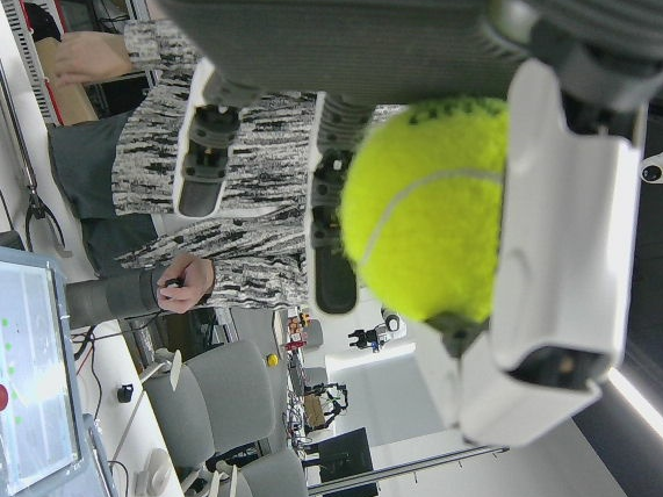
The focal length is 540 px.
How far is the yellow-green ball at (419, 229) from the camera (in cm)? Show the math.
True span: about 4.3 cm
Endpoints: (412, 318), (430, 103)
Span in the image = sqrt((430 - 412)^2 + (318 - 103)^2) = 216 px
Distance = focal length * true span / span in the image = 540 * 4.3 / 216 = 10.8 cm
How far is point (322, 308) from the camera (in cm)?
19.9
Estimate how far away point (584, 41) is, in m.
0.064
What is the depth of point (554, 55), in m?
0.069
